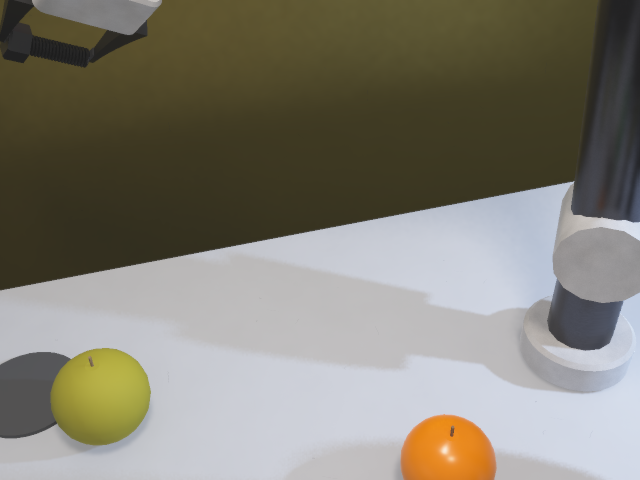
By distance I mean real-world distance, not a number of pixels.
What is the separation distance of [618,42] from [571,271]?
19.2 cm

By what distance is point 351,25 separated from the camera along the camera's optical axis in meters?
0.986

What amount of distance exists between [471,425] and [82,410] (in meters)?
0.309

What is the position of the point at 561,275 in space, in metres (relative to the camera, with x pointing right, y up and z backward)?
(0.200, -0.029, -0.624)

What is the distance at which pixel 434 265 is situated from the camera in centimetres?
83.1

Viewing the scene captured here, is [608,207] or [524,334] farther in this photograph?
[524,334]

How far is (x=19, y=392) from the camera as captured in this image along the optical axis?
0.695 m

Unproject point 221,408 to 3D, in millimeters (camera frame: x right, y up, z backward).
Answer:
(-89, -152, -681)

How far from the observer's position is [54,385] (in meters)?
0.625

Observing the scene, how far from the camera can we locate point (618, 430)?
65.3 cm

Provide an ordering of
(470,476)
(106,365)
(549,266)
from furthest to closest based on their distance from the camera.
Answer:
1. (549,266)
2. (106,365)
3. (470,476)

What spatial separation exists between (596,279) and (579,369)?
0.098m

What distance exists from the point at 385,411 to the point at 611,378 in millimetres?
206

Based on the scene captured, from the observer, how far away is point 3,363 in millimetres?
724

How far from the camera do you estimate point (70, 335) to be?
75.8cm

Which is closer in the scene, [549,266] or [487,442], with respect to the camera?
[487,442]

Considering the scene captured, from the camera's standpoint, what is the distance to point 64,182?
1.006 metres
